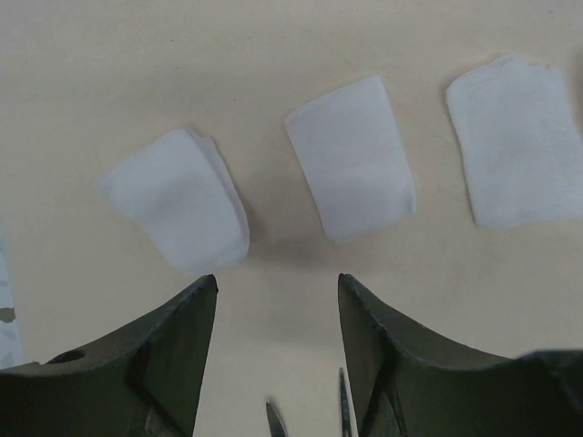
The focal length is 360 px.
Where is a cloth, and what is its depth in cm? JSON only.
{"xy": [519, 137], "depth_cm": 15.3}
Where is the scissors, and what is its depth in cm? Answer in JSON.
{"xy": [274, 418], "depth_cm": 22.0}
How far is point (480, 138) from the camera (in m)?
0.16
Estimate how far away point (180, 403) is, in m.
0.10
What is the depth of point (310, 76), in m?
0.16
